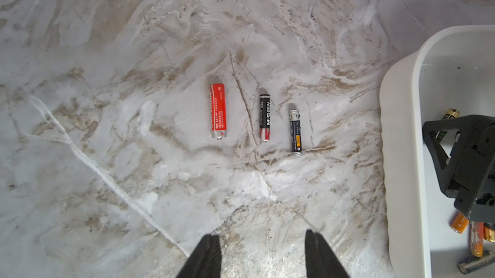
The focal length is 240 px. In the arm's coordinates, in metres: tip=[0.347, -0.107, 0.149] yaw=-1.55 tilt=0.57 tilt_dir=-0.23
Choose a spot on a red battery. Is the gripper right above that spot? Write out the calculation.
Red battery: pixel (217, 92)
Spot straight below the gripper: (242, 179)
Gap right in the picture ≈ -0.024 m
Gap up in the picture ≈ 0.077 m
Picture right, in the arm's axes = (cos(yaw), sin(yaw)) = (cos(-1.55), sin(-1.55)) = (0.021, -1.000)
Picture up, in the arm's axes = (-sin(yaw), cos(yaw)) = (1.000, 0.021)
Move = gap right × picture right + gap up × picture up = -0.024 × (0.021, -1.000) + 0.077 × (1.000, 0.021) = (0.076, 0.026) m
Target = tip + move = (0.347, -0.107) + (0.076, 0.026) = (0.423, -0.081) m
Distance to move = √(0.076² + 0.026²) = 0.080 m
Lined up (within 0.02 m)? 0.080 ≥ 0.02, so no
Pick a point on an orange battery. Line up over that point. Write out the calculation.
Orange battery: pixel (456, 226)
Spot straight below the gripper: (242, 179)
Gap right in the picture ≈ 0.224 m
Gap up in the picture ≈ -0.052 m
Picture right, in the arm's axes = (cos(yaw), sin(yaw)) = (cos(-1.55), sin(-1.55)) = (0.021, -1.000)
Picture up, in the arm's axes = (-sin(yaw), cos(yaw)) = (1.000, 0.021)
Move = gap right × picture right + gap up × picture up = 0.224 × (0.021, -1.000) + (-0.052) × (1.000, 0.021) = (-0.047, -0.225) m
Target = tip + move = (0.347, -0.107) + (-0.047, -0.225) = (0.300, -0.332) m
Distance to move = √((-0.047)² + (-0.225)²) = 0.230 m
Lined up before moving (within 0.02 m)? 0.230 ≥ 0.02, so no
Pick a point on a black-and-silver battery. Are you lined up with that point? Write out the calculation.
Black-and-silver battery: pixel (295, 126)
Spot straight below the gripper: (242, 179)
Gap right in the picture ≈ 0.051 m
Gap up in the picture ≈ 0.047 m
Picture right, in the arm's axes = (cos(yaw), sin(yaw)) = (cos(-1.55), sin(-1.55)) = (0.021, -1.000)
Picture up, in the arm's axes = (-sin(yaw), cos(yaw)) = (1.000, 0.021)
Move = gap right × picture right + gap up × picture up = 0.051 × (0.021, -1.000) + 0.047 × (1.000, 0.021) = (0.048, -0.050) m
Target = tip + move = (0.347, -0.107) + (0.048, -0.050) = (0.395, -0.157) m
Distance to move = √(0.048² + (-0.050)²) = 0.069 m
Lined up (within 0.02 m)? 0.069 ≥ 0.02, so no
